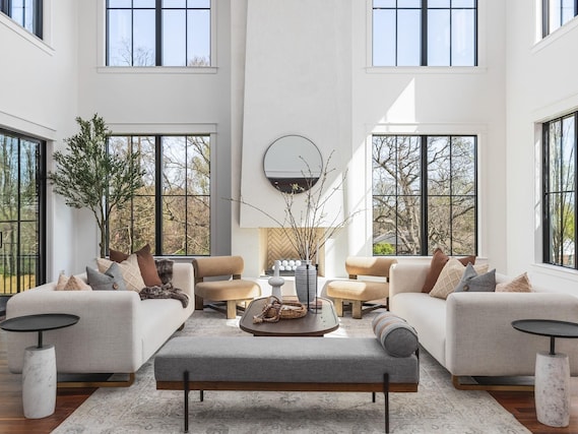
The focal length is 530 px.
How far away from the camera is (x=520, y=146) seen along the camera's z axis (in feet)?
24.6

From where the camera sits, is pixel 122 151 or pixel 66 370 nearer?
pixel 66 370

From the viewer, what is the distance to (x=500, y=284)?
14.7 feet

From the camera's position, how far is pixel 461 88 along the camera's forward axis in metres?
7.99

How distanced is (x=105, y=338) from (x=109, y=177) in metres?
4.25

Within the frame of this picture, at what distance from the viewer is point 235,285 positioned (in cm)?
644

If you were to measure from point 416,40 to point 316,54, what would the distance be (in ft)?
6.35

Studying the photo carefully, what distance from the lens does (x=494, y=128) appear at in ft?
26.2

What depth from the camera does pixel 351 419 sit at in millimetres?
3209

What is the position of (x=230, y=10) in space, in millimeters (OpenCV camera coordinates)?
(-908, -3183, 8147)

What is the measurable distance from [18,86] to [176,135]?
2.42 meters

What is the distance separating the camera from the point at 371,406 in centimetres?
342

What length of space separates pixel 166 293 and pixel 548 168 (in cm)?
520

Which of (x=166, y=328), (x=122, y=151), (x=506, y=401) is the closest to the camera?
(x=506, y=401)

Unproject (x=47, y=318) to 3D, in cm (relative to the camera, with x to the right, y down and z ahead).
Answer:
(-159, 67, 350)

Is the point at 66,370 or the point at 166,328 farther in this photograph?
the point at 166,328

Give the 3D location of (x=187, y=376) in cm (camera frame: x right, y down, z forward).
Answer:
(-59, 93, 307)

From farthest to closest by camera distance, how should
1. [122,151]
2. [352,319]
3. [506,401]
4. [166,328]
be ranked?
[122,151], [352,319], [166,328], [506,401]

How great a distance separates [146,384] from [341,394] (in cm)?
142

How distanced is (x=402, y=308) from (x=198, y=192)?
14.3 ft

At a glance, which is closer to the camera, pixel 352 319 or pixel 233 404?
pixel 233 404

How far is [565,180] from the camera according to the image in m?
6.53

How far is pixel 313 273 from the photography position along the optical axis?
16.4ft
